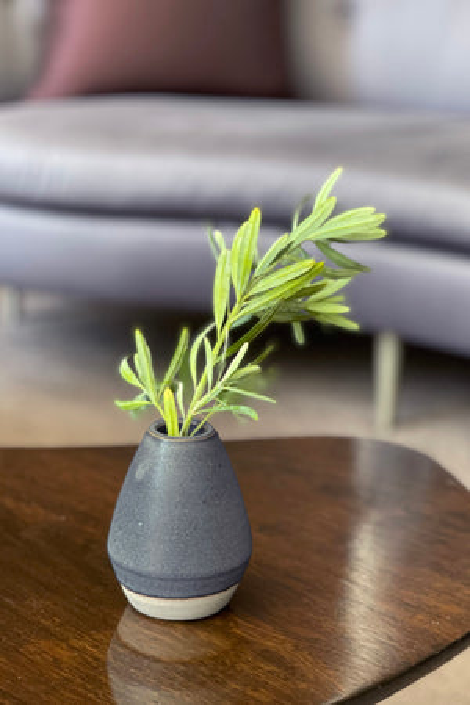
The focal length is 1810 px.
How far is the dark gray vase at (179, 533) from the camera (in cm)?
104.0
